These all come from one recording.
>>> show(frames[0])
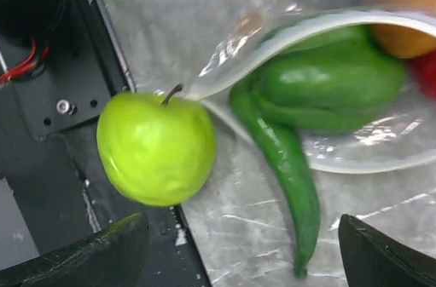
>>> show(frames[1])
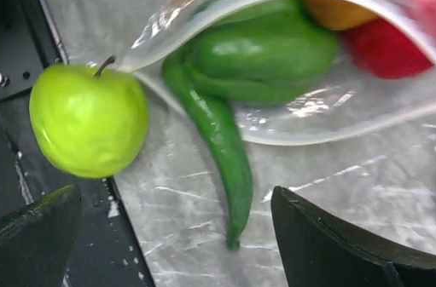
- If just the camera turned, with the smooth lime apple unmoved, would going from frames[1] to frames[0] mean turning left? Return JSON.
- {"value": "yes"}
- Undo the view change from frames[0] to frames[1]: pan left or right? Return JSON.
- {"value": "left"}
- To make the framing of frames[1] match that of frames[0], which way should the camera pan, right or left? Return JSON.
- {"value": "left"}
